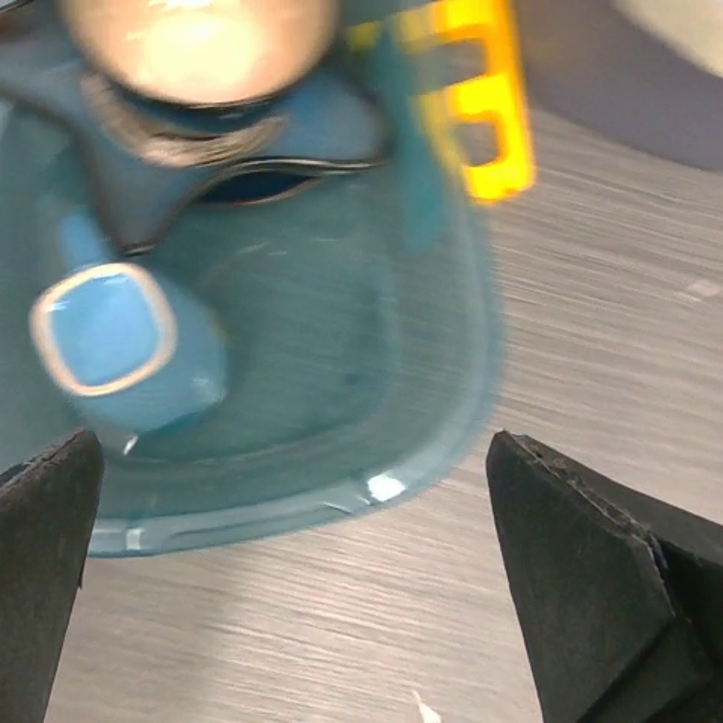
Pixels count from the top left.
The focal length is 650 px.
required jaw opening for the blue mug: 6.2 cm.
